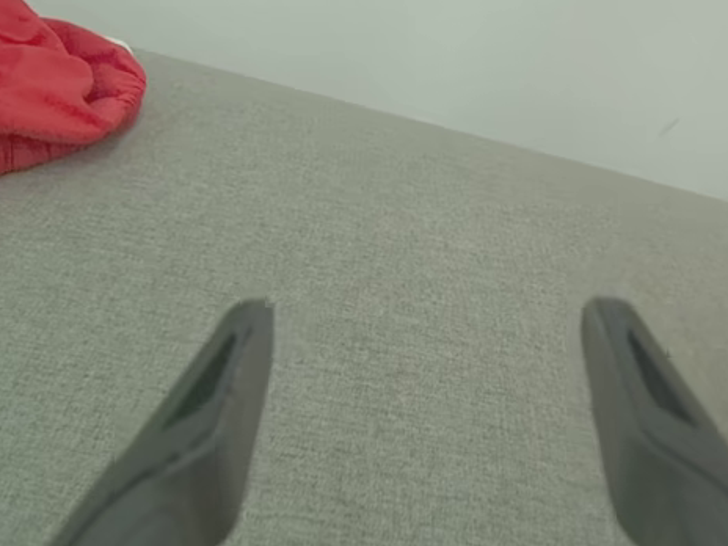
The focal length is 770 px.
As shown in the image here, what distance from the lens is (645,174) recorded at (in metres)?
0.677

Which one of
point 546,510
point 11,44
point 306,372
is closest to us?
point 546,510

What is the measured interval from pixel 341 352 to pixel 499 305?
0.076 metres

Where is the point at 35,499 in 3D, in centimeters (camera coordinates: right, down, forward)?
(-8.5, 5.9, 19.9)

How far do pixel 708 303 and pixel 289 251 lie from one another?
19.7 cm

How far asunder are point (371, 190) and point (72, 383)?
0.178 meters

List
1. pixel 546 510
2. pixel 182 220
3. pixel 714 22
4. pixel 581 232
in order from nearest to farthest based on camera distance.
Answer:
pixel 546 510 < pixel 182 220 < pixel 581 232 < pixel 714 22

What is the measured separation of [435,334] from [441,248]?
0.062 m

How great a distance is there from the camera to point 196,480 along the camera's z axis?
0.259ft

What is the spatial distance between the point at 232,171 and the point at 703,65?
461 mm

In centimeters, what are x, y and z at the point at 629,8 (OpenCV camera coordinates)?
(21.8, -21.6, 60.6)

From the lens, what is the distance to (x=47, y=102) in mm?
312

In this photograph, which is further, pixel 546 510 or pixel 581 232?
pixel 581 232

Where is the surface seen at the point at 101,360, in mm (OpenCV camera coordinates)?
(-80, 27, 238)

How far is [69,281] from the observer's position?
10.44 inches

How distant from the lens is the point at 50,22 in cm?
37.9

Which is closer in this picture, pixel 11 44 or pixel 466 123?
pixel 11 44

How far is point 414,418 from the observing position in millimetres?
243

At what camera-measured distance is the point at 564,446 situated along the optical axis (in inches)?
9.66

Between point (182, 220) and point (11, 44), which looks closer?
point (182, 220)

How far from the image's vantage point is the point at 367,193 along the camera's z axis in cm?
36.1

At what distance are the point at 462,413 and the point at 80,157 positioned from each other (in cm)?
19.8

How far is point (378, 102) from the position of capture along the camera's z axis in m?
0.656
